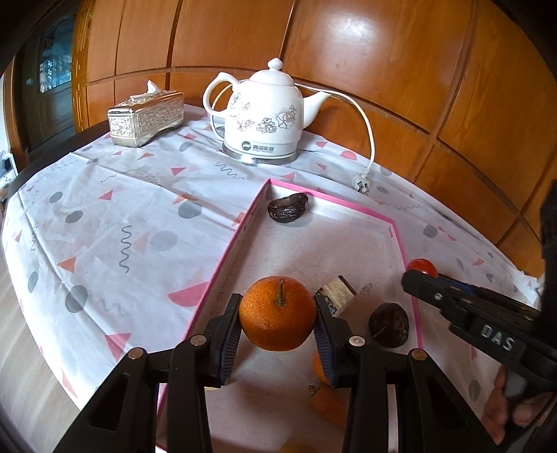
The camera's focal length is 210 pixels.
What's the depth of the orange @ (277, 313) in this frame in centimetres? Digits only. 9.3
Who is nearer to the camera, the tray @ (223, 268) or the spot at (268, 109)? tray @ (223, 268)
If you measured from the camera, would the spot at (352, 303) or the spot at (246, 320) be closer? spot at (246, 320)
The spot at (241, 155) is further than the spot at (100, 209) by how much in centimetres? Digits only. 14.0
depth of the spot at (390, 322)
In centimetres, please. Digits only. 16.1
